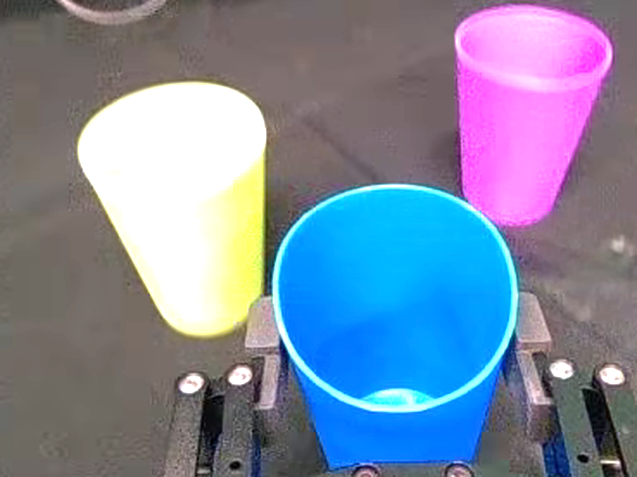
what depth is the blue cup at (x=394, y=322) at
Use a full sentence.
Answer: Relative to the camera, the blue cup at (x=394, y=322) sits at a depth of 0.220 m.
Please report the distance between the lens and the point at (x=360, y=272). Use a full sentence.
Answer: Seen from the camera, the point at (x=360, y=272) lies at a depth of 0.204 m.
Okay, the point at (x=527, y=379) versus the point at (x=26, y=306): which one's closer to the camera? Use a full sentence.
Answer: Comparing how far the point at (x=527, y=379) and the point at (x=26, y=306) are from the camera, the nearer is the point at (x=527, y=379).
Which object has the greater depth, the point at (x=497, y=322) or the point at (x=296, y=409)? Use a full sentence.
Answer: Between the point at (x=296, y=409) and the point at (x=497, y=322), the one that lies farther from the camera is the point at (x=296, y=409).
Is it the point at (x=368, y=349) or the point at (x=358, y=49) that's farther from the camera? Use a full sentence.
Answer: Out of the point at (x=368, y=349) and the point at (x=358, y=49), the one further from the camera is the point at (x=358, y=49).
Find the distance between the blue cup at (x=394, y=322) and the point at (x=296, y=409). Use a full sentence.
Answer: The vector from the blue cup at (x=394, y=322) to the point at (x=296, y=409) has a length of 0.059 m.
